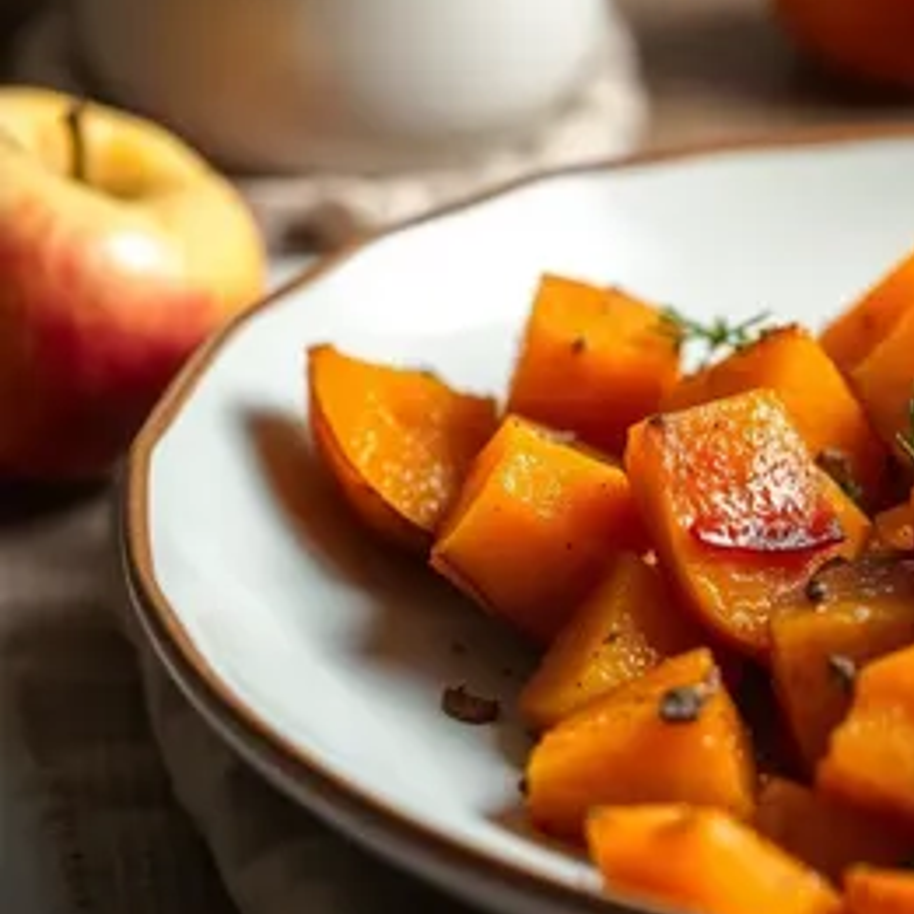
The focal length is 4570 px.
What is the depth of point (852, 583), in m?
0.737
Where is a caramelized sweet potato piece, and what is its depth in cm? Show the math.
Pixel: (737, 513)
Edge pixels: (695, 407), (768, 649)
Span in the image = √((768 - 695)² + (649 - 407)²) = 253 px
True span ≈ 4.2 cm
Distance from the camera = focal length · true span / span in the image = 4570 · 4.2 / 253 = 75.9 cm
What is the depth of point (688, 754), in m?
0.716
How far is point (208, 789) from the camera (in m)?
0.761
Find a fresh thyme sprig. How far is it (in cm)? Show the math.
Pixel: (712, 330)
Edge pixels: (660, 327), (761, 330)
Span in the image = √((761 - 660)² + (330 - 327)²) = 101 px
True span ≈ 1.8 cm
Distance from the camera = focal length · true span / span in the image = 4570 · 1.8 / 101 = 81.4 cm
